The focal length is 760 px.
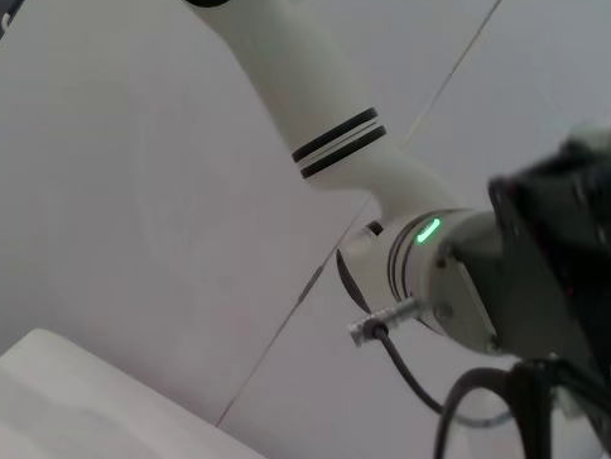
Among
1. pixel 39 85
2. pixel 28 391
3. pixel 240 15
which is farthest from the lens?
pixel 39 85

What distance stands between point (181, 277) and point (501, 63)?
37.1 cm

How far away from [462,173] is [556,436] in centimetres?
28.7

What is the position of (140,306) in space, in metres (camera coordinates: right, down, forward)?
(-0.159, 0.074, 0.734)

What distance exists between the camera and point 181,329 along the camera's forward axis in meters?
0.740

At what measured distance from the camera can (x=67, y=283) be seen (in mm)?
725

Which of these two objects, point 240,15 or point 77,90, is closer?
point 240,15

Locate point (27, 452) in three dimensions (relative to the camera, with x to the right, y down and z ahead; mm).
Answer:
(-180, 144, 493)

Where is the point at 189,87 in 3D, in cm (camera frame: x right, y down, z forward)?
(-10.8, -13.2, 72.1)

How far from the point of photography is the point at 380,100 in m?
0.739

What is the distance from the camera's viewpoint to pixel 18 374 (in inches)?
23.18

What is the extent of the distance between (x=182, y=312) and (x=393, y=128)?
10.68 inches

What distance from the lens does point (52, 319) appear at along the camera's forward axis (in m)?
0.726

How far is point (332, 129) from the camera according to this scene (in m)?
0.427

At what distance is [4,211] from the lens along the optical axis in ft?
2.341

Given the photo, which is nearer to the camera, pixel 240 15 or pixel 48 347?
pixel 240 15

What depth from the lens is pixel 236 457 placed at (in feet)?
2.316

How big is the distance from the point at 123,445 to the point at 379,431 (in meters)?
0.285

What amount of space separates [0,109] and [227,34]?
379 mm

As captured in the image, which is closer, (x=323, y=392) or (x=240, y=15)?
(x=240, y=15)

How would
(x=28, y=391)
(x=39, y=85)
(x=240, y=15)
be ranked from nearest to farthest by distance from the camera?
(x=240, y=15) < (x=28, y=391) < (x=39, y=85)

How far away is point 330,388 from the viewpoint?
2.488 feet

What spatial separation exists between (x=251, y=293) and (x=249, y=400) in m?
0.107
